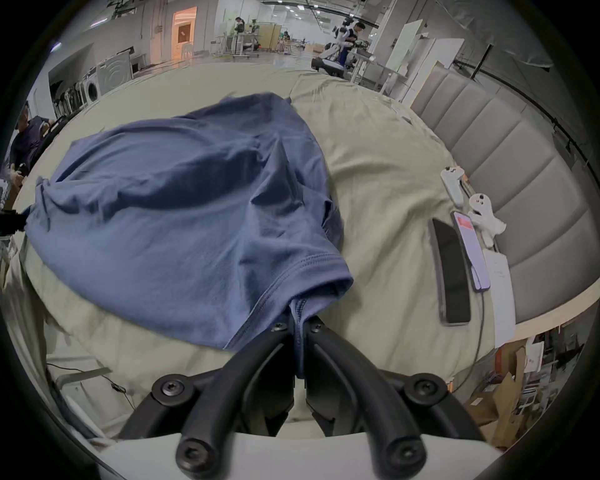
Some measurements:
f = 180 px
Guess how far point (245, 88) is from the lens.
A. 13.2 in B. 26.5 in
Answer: A.
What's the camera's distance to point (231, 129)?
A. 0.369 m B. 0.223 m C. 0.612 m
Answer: B.
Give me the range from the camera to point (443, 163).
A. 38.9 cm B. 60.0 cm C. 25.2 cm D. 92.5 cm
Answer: A.
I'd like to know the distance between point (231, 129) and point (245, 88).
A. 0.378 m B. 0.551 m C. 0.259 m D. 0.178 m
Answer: C.
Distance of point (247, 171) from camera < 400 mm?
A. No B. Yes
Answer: B.
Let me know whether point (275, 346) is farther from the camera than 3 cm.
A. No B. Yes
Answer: B.
